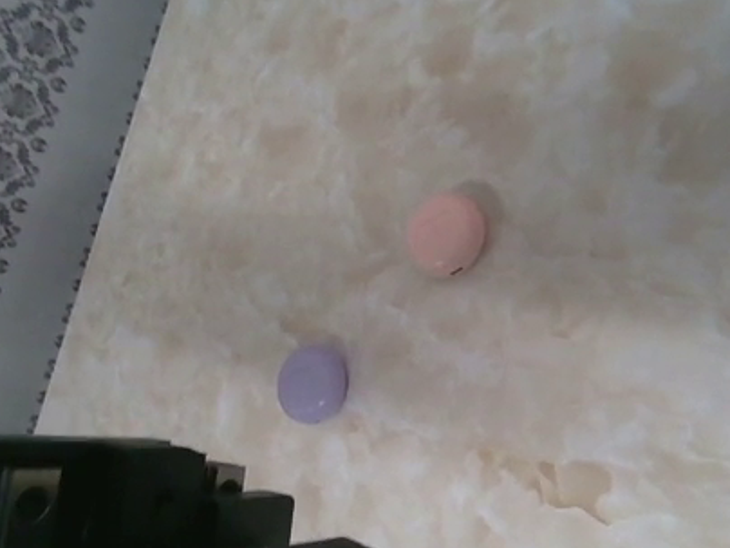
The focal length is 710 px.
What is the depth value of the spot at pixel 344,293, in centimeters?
46.5 centimeters
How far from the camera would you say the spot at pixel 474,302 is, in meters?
0.399 meters
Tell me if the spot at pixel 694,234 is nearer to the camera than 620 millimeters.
yes
